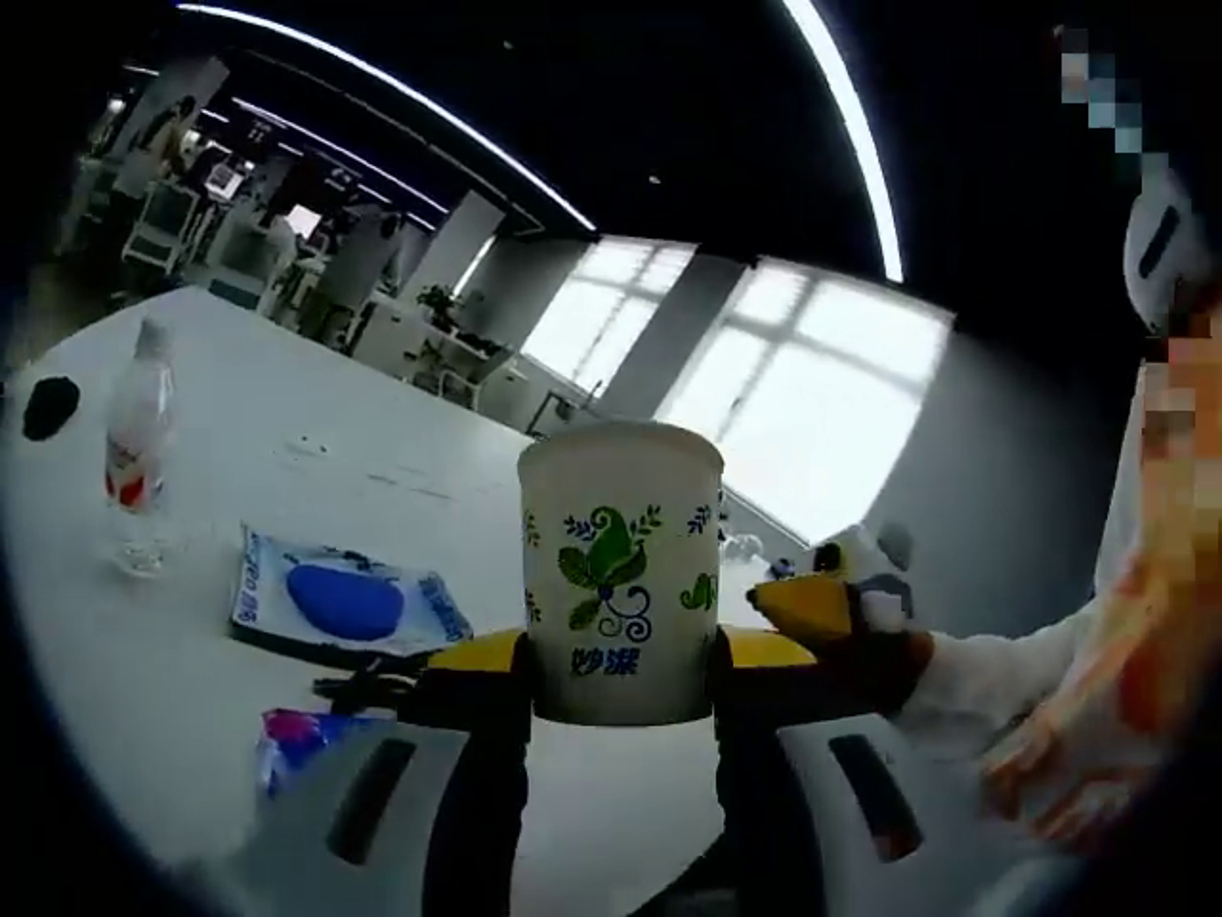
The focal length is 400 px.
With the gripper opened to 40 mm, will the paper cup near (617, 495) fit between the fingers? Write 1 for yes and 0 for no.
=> 0
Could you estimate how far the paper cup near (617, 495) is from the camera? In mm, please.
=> around 98 mm
